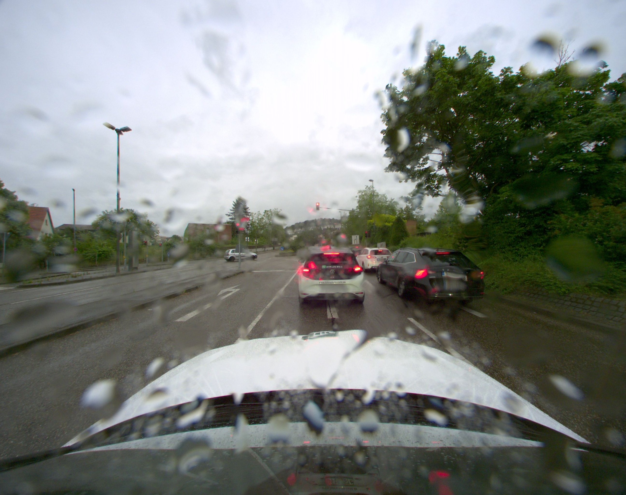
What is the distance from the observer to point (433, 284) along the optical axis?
548 centimetres

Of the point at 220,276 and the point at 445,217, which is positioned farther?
the point at 445,217

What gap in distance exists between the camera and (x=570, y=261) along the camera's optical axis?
262 inches

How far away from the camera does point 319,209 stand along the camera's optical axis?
96.4ft

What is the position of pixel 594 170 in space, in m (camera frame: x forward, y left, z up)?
(6.95, -8.22, 2.22)

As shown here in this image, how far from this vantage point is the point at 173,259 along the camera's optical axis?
37305 mm

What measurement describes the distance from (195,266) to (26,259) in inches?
1063

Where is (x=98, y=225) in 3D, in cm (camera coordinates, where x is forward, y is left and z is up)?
(6302, 5895, 538)

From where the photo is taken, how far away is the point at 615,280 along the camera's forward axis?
18.2 ft

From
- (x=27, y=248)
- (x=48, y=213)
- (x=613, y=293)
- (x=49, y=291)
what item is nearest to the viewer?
(x=613, y=293)

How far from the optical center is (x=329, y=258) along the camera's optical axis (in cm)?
591

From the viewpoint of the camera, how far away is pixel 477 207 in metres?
10.9

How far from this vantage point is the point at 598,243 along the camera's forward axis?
6239mm

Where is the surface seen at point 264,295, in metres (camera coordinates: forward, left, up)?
(7.47, 1.68, -1.54)

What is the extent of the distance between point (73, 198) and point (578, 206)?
46373mm

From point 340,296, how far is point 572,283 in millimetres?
5688

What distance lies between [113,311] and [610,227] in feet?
40.3

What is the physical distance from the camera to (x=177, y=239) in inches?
1537

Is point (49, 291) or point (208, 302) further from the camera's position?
point (49, 291)

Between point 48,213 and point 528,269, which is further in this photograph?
point 48,213

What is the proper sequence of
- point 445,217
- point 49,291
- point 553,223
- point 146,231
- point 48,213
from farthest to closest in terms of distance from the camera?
point 146,231
point 48,213
point 445,217
point 49,291
point 553,223

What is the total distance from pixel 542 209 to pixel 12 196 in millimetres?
49380

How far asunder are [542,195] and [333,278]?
7922 mm
